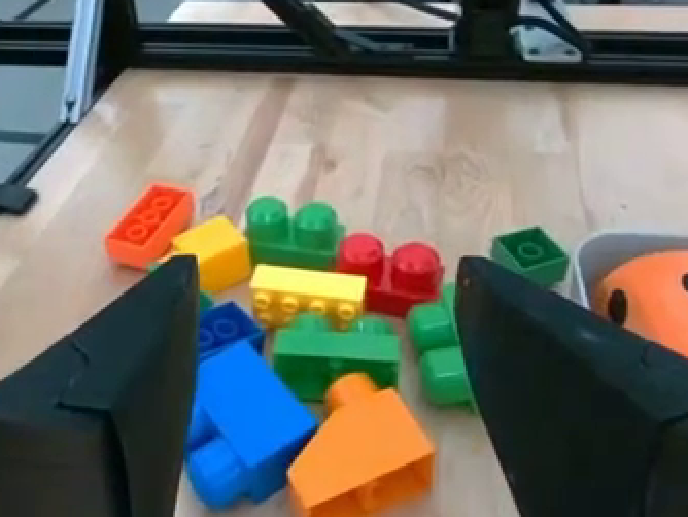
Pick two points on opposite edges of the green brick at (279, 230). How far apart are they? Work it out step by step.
Real size ~ 6.0 cm
Opposite edges: (246, 227), (340, 238)
Size in pixels = sqrt((340 - 246)**2 + (238 - 227)**2) = 95 px
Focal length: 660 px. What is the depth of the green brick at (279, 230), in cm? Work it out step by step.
Depth = focal length * real size / size in pixels = 660 * 6.0 / 95 = 41.7 cm
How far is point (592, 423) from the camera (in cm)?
6.9
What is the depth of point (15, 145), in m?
2.231
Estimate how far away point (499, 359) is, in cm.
8.9
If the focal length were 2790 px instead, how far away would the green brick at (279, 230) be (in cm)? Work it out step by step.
Depth = focal length * real size / size in pixels = 2790 * 6.0 / 95 = 176.2 cm
